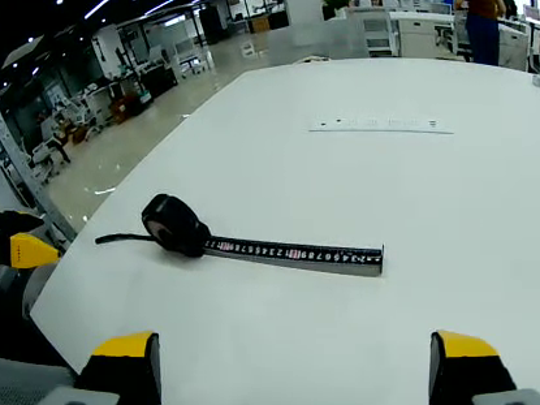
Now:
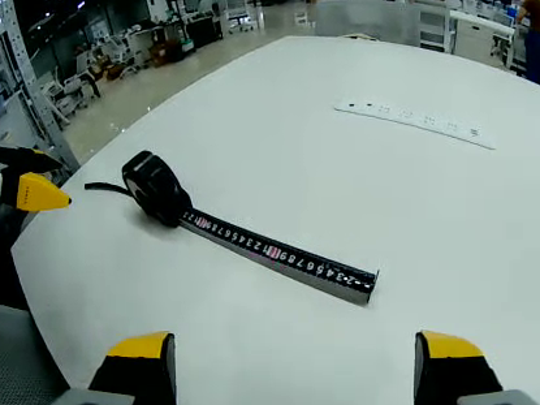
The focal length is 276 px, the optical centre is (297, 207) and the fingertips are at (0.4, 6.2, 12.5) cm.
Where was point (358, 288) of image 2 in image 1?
[371, 263]
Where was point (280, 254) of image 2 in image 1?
[300, 254]
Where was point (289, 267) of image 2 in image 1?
[310, 262]
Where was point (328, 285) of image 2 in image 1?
[346, 268]
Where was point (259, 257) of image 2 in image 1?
[282, 260]
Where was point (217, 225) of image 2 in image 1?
[240, 245]
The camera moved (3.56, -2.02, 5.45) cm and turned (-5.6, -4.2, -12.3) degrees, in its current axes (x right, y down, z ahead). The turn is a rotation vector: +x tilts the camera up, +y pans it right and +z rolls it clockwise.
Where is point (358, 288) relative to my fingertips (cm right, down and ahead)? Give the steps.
Match in image 1: (371, 263)
Lens distortion: small
Corrected for the turn = (371, 263) rotated by (5.6, 4.2, 12.3) degrees = (381, 253)
Parallax in y = 253 - 288 = -35 px
Pixels from centre = 253 - 207 = 46 px
Depth = (focal length · move down - pixels from centre · move ahead) / parallax = (276 · (-2.02) - 46 · 5.45) / (-35) = (-557.52 - 250.7) / (-35) = -808.22 / (-35) = 23.1 cm
Right of the camera ≈ 5.3 cm
Down from the camera ≈ 7.1 cm
Offset = (right, down, depth) - fingertips = (5.3, 7.1, 23.1) - (0.4, 6.2, 12.5) = (4.9, 0.9, 10.6) cm
Would closing now pinch that exact spot? no
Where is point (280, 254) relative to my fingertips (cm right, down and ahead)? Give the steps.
Match in image 1: (300, 254)
Lens distortion: small
Corrected for the turn = (300, 254) rotated by (5.6, 4.2, 12.3) degrees = (313, 229)
Parallax in x = 313 - 280 = 33 px
Pixels from centre = 313 - 297 = 16 px
Depth = (focal length · move right - pixels from centre · move ahead) / parallax = (276 · 3.56 - 16 · 5.45) / 33 = (982.56 - 87.2) / 33 = 895.36 / 33 = 27.1 cm
Right of the camera = (x - centre x) · depth / focal length = (280 - 297) · 27.1 / 276 = -1.7 cm
Down from the camera = (y - centre y) · depth / focal length = (254 - 207) · 27.1 / 276 = 4.6 cm
Offset = (right, down, depth) - fingertips = (-1.7, 4.6, 27.1) - (0.4, 6.2, 12.5) = (-2.1, -1.6, 14.6) cm
Would closing now pinch that exact spot? no
